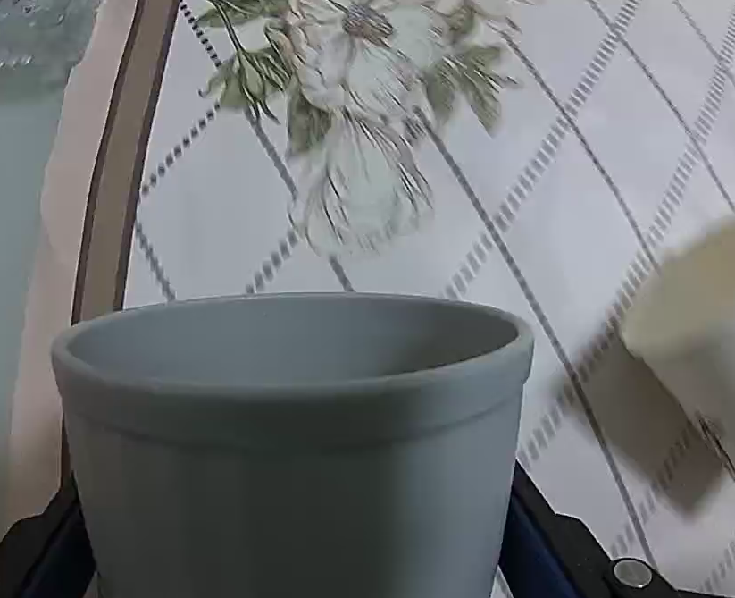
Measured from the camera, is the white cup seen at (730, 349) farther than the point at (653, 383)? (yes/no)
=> No.
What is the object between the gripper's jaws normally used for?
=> It is normally used for holding drinks or other contents.
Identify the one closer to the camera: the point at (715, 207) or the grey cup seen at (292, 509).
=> grey cup seen at (292, 509)
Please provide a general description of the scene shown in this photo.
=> A grey, round-rimmed container is in the foreground between the dark jaws of a gripper. Beneath it is a pale surface covering printed with flowers and crossing diagonal lines, with a brown stripe near its left edge. Another pale, cup-like object is partly visible at the right side and casts a shadow.
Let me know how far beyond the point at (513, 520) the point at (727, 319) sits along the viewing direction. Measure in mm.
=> 38
